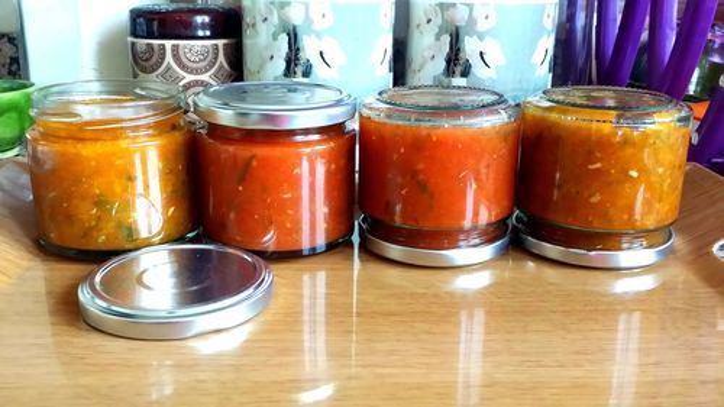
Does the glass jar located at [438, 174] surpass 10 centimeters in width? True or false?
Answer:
False.
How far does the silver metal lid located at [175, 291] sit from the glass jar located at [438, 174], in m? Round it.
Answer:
0.14
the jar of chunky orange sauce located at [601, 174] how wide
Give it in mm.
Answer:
88
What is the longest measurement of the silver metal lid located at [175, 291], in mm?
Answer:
85
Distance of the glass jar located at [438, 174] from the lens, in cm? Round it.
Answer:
56
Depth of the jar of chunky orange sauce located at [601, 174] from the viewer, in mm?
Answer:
567
